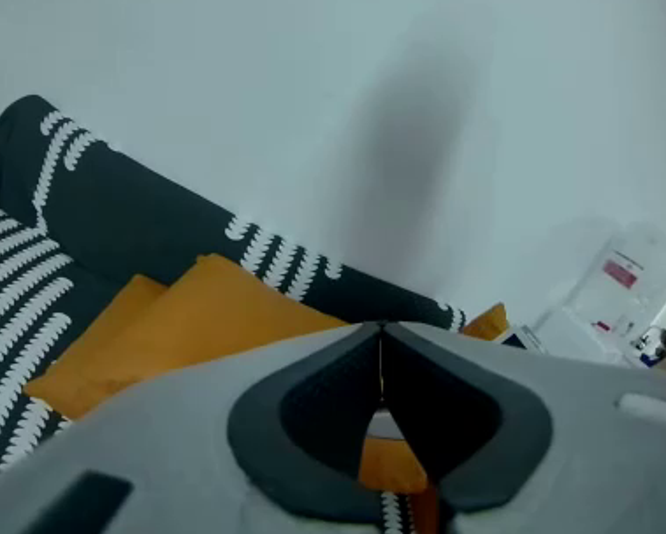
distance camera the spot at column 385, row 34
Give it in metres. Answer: 0.431 m
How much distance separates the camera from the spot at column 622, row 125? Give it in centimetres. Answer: 51.2 cm
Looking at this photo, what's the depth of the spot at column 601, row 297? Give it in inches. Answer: 29.7 in
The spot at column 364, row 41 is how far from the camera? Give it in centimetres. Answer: 44.1 cm
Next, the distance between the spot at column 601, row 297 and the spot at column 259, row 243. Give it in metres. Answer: 1.242 m
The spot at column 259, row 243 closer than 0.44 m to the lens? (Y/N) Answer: N
